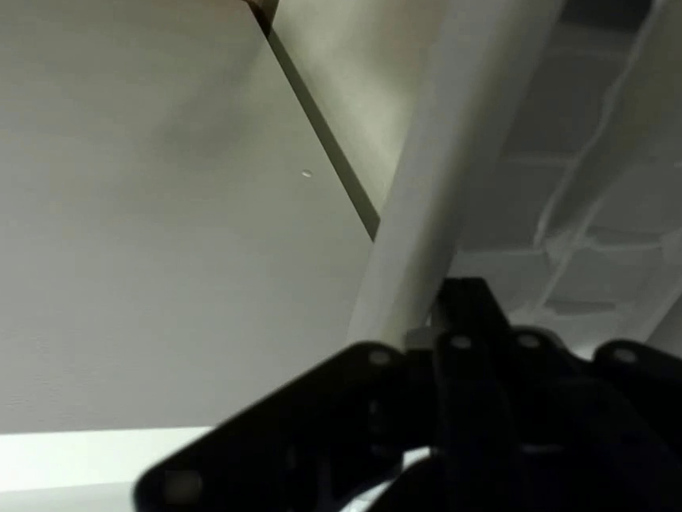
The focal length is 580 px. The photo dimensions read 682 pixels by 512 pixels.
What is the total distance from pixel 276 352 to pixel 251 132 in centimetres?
40.2

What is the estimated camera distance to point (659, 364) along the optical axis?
11.5 cm

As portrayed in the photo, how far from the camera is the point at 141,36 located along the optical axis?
912 mm

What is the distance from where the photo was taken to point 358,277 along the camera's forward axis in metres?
0.631

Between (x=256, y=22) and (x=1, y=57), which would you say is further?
(x=256, y=22)

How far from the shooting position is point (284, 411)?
0.103 m

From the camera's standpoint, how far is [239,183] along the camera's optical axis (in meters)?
0.684

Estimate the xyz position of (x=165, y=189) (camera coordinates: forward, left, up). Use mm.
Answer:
(615, 183, 69)

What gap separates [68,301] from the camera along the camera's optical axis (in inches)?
17.79

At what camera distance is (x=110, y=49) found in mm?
830

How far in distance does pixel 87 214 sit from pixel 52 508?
24.9cm

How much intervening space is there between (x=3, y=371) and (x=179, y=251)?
192 millimetres

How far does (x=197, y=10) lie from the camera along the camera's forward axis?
112.6 cm

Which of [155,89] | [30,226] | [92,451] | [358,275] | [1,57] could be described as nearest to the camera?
[92,451]

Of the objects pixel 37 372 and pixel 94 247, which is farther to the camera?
pixel 94 247

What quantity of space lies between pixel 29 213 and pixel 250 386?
24.5 cm

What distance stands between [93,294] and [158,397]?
0.107 metres

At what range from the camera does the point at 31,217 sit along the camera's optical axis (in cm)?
50.5

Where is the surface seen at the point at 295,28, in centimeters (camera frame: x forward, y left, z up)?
(115.4, 8.8, 44.7)

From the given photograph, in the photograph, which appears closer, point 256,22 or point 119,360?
point 119,360

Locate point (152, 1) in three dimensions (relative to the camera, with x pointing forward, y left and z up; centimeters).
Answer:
(105.6, 33.5, 45.2)

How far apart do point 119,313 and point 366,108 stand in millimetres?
534

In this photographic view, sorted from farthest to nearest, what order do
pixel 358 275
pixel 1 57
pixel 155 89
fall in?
1. pixel 155 89
2. pixel 1 57
3. pixel 358 275
